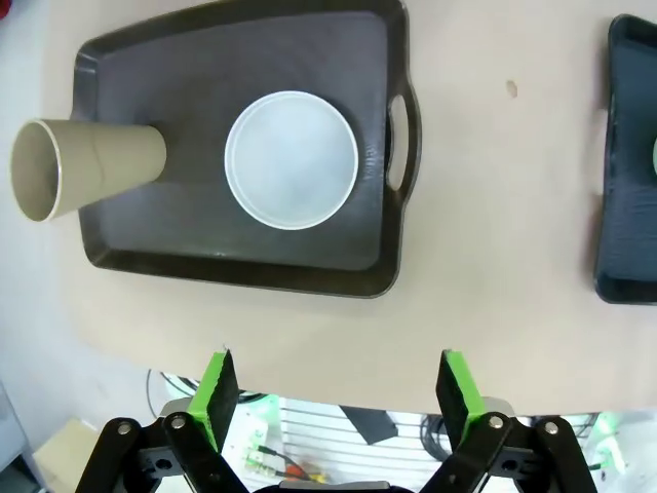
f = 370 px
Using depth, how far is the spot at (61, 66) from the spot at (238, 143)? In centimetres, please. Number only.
34.8

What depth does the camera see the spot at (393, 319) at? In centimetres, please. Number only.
38.1

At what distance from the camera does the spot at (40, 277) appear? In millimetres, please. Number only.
1699

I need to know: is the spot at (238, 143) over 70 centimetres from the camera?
Nope.

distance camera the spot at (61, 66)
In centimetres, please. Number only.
37.2

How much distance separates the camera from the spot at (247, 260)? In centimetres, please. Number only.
39.2

